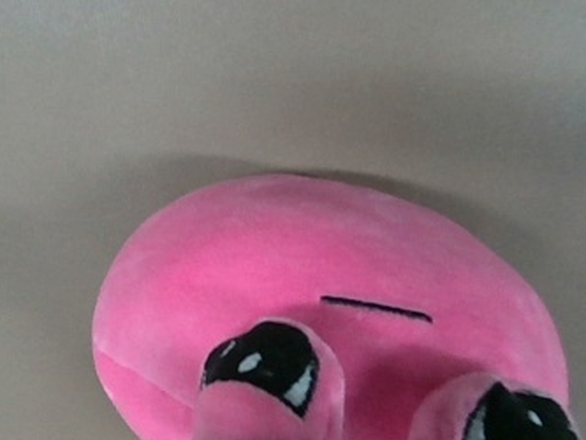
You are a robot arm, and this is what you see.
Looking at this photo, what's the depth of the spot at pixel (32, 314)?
343 mm.

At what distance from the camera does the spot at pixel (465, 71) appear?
The camera is 317 mm from the spot at pixel (465, 71).

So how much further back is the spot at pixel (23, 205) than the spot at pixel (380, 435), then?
130 mm more distance.

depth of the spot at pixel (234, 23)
Looks like 309 mm.

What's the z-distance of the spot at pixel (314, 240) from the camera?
Looks like 229 mm.

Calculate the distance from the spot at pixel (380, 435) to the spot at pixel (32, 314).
Around 216 mm.

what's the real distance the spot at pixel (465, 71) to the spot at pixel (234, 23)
Estimated: 107 mm.

